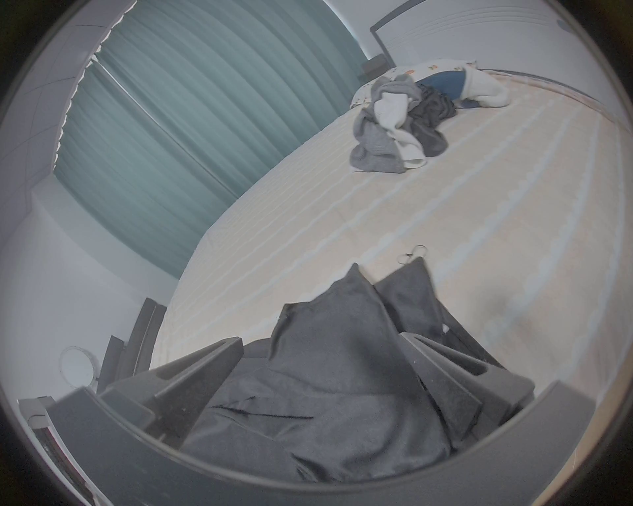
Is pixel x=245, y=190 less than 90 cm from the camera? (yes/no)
no
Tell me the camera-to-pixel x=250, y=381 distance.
It's 19.2 cm away.
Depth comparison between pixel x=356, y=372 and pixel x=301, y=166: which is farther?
Pixel x=301, y=166 is farther.
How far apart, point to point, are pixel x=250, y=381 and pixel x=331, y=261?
My estimate is 20.9 cm.
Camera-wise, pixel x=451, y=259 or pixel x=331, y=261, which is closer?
Looks like pixel x=451, y=259.
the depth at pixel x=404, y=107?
The depth is 22.1 cm.
